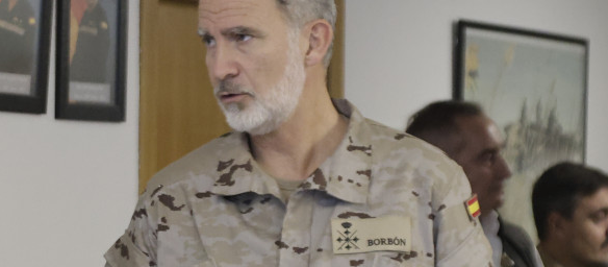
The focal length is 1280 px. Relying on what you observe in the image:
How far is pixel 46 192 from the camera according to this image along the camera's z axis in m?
3.96

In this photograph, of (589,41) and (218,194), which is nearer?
(218,194)

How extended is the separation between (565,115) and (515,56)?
1.59 feet

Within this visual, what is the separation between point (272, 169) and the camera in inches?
86.1

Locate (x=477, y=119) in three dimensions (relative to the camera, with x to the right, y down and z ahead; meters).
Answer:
(0.44, -0.04, 3.30)

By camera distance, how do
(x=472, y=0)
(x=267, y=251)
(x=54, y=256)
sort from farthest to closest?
(x=472, y=0), (x=54, y=256), (x=267, y=251)

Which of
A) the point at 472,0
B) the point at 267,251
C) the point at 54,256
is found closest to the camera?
the point at 267,251

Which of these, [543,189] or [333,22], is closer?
[333,22]

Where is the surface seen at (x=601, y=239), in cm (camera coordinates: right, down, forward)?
(89, 32, 385)

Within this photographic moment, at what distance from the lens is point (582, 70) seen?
6.31m

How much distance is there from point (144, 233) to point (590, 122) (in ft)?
15.1

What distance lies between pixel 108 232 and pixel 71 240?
16 centimetres

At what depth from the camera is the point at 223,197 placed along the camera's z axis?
2.13 m

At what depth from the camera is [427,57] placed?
18.1ft

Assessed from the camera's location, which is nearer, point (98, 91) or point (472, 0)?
point (98, 91)

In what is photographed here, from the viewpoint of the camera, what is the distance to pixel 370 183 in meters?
2.14

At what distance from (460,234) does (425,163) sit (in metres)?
0.13

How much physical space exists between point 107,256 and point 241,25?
455 millimetres

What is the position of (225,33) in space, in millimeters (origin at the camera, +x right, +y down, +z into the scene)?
(-130, -164, 2112)

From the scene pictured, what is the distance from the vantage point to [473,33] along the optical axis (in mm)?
5724

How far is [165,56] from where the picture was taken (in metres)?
4.43

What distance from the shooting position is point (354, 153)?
215 centimetres

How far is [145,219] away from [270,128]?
0.86 ft
